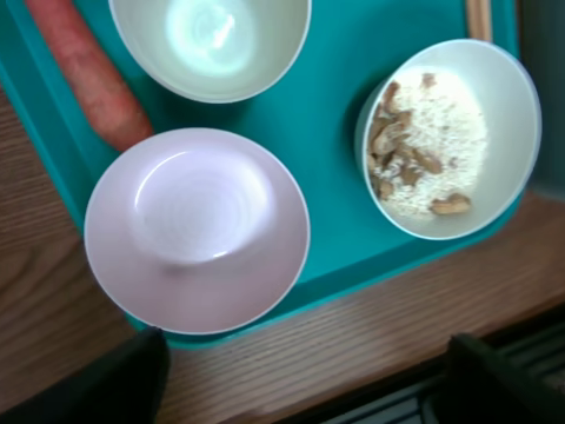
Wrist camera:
the teal tray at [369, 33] fingertip range:
218 mm
lateral move to align with the bowl at [198, 222]:
left 73 mm
the bowl at [198, 222] distance to camera:
254 mm
